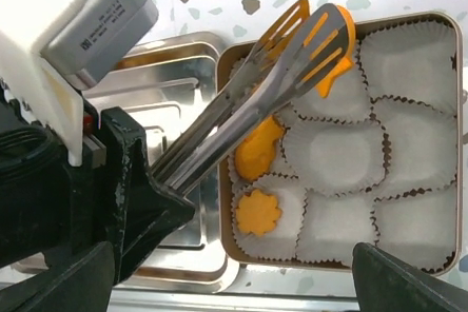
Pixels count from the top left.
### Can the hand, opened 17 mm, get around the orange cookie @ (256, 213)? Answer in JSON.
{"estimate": false}

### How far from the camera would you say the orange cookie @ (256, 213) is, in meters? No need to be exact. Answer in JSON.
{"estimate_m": 0.38}

